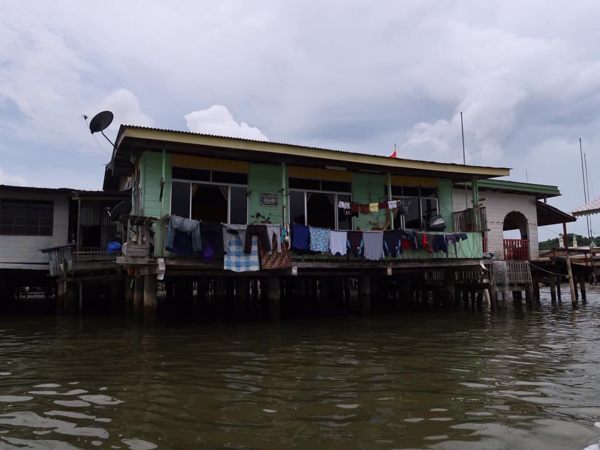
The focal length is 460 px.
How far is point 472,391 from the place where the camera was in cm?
558

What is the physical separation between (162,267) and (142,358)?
3.80 metres

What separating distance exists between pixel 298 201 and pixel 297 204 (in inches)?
4.3

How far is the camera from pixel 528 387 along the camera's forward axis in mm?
5746

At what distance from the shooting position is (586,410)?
481 cm

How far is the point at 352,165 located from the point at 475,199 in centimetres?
490

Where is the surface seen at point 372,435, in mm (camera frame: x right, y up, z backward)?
(663, -1936, -4180)

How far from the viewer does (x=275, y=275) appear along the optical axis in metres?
13.7

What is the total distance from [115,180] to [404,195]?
14.9 m

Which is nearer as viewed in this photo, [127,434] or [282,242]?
[127,434]

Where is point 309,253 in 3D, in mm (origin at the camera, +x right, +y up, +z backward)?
(265, -830, -13289)

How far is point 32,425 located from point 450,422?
13.4ft

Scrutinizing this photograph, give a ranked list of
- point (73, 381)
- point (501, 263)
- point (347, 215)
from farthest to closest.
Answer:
point (501, 263) → point (347, 215) → point (73, 381)

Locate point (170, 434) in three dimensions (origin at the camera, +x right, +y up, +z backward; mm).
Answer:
(-1183, -1921, -4172)

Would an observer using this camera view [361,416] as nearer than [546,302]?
Yes

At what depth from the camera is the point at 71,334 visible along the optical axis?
36.4 ft

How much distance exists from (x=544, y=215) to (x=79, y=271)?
857 inches

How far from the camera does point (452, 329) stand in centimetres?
1137

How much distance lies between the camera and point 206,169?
13.4 m

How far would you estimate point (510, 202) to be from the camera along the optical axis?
2167 centimetres

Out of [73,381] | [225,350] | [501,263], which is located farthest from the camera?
[501,263]

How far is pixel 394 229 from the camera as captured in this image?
1470cm
